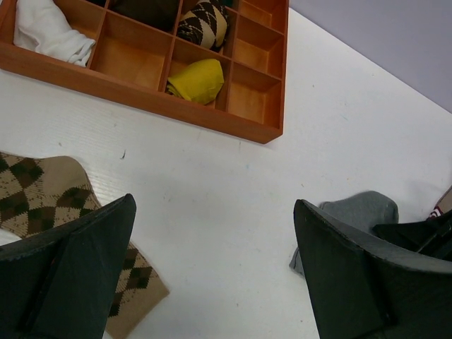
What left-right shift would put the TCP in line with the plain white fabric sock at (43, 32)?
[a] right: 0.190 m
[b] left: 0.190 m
b
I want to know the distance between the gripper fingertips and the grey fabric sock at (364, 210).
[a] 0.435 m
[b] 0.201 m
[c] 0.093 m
a
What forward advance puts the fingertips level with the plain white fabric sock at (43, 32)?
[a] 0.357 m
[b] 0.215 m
b
